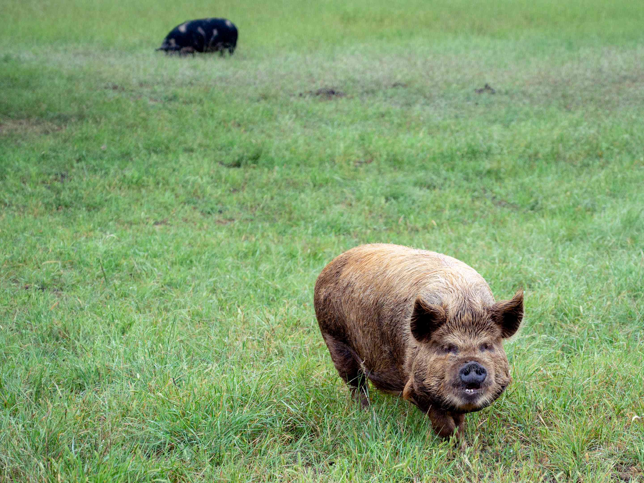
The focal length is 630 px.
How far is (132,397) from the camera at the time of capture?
3435mm

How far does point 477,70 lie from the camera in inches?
578

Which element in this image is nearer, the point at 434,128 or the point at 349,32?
the point at 434,128

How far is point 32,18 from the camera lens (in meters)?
20.1

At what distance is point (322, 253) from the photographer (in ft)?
20.4

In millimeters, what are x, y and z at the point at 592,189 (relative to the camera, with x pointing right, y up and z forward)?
(3477, 662, 8006)

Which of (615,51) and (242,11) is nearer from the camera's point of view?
(615,51)

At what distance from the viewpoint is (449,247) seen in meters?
6.20

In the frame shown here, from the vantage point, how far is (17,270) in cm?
548

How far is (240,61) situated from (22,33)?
277 inches

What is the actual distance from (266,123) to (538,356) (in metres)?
7.59

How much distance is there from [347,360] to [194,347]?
1189mm

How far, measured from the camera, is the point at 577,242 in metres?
6.41

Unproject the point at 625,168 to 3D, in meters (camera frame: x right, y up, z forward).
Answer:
(4.25, 1.03, 8.74)

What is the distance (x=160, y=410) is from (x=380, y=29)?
18.6 metres

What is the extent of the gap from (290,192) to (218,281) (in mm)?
2829

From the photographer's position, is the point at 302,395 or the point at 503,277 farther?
the point at 503,277

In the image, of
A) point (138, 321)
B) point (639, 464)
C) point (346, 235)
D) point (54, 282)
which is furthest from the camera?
point (346, 235)

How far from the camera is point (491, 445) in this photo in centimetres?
321

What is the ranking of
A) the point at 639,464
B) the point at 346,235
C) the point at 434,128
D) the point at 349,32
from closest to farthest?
the point at 639,464
the point at 346,235
the point at 434,128
the point at 349,32

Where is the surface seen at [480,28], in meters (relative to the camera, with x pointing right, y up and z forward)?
(5.02, 6.75, 19.76)

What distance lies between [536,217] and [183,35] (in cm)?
1348

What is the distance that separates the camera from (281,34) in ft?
63.3
